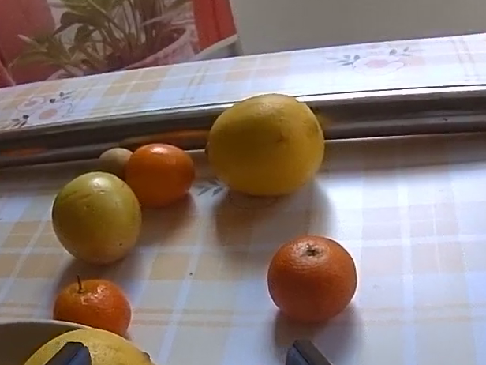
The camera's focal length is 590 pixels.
- State whether the large yellow dimpled citrus at 265,145 lies to the right or left of the yellow-green fruit at 95,209 as seen in the image.
- Right.
- is the yellow-green fruit at 95,209 more than 7.2 cm across
(yes/no)
- No.
- Is the large yellow dimpled citrus at 265,145 narrow enough to fit between fingers that open to 3 cm? (yes/no)
- No.
- Going by the picture alone, is the yellow-green fruit at 95,209 up or down from the large yellow dimpled citrus at 265,145? One word.
- Down.
